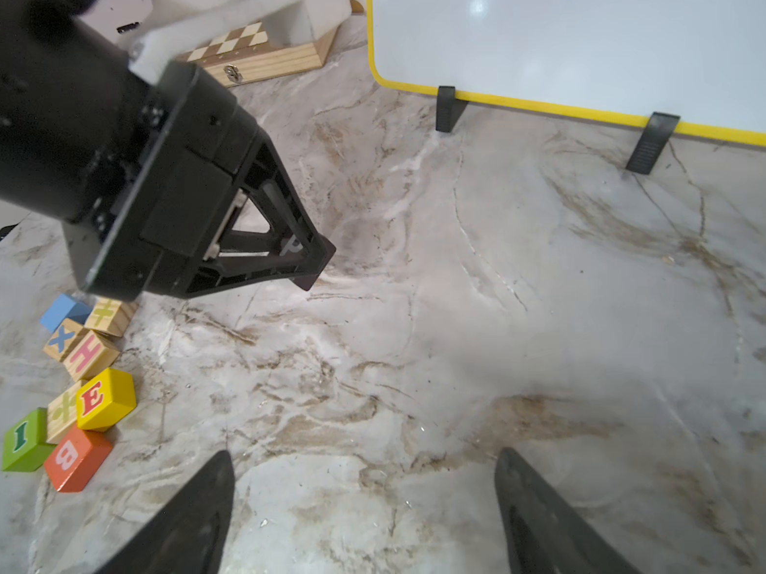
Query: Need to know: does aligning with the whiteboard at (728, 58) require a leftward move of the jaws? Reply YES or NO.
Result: NO
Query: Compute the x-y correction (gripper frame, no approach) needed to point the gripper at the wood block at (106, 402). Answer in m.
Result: left: 0.18 metres, then down: 0.08 metres
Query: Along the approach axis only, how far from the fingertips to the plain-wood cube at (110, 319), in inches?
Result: 6 inches
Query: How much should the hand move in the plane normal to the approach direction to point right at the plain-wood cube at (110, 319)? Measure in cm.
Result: left: 21 centimetres, then down: 6 centimetres
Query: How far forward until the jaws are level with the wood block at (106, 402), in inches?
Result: 4 inches
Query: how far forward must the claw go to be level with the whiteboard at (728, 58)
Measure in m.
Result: 0.13 metres
